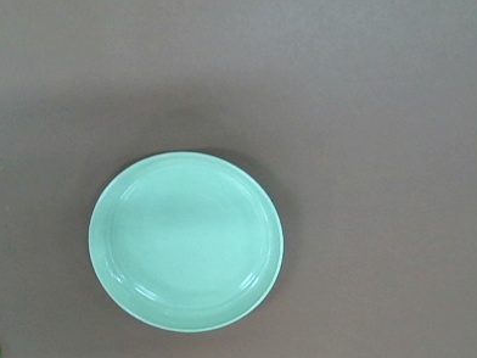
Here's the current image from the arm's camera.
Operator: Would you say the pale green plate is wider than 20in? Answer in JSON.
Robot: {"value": false}
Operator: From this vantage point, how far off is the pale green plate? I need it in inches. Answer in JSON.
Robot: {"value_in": 19.6}
